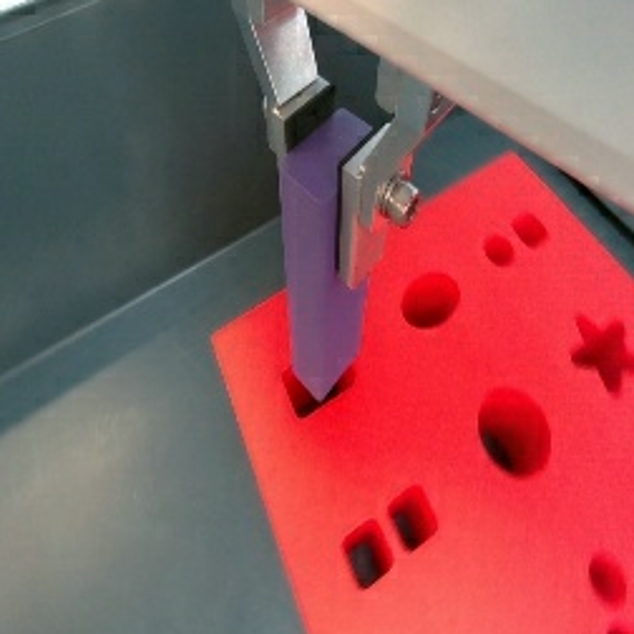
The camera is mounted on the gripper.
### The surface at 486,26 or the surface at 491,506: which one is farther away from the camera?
the surface at 491,506

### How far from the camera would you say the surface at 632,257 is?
0.297m

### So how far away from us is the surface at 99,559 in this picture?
0.227m

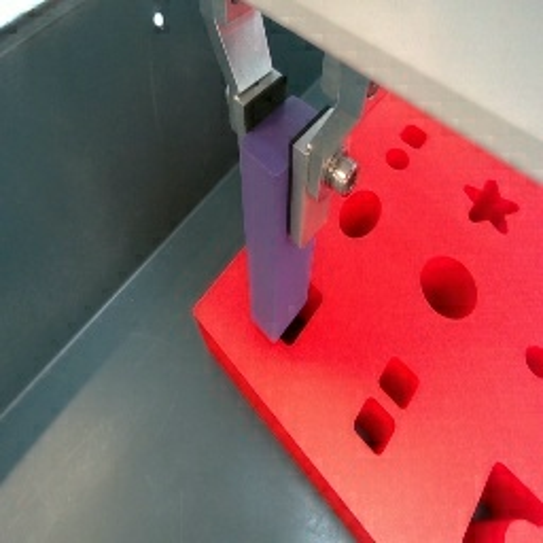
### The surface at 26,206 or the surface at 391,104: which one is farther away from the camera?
the surface at 391,104

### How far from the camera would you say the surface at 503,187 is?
0.243m

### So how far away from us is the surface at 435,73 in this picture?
0.064m

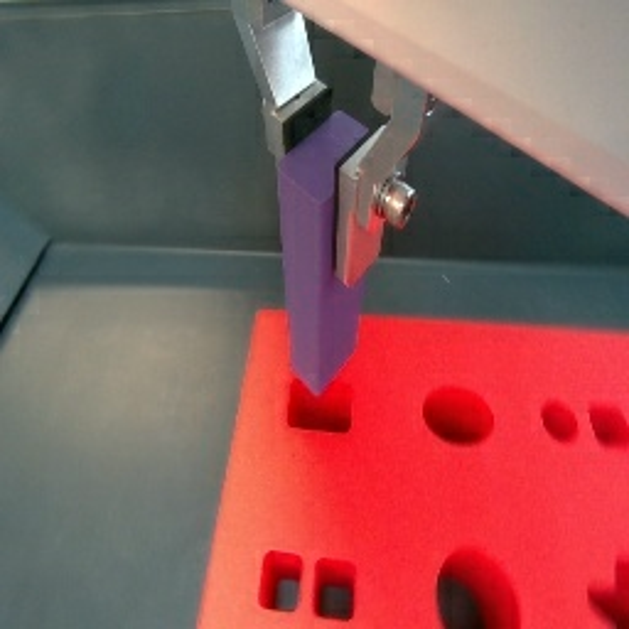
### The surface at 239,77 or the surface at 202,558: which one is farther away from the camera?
the surface at 239,77

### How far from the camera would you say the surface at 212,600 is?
0.174m

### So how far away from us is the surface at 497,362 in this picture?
0.222m

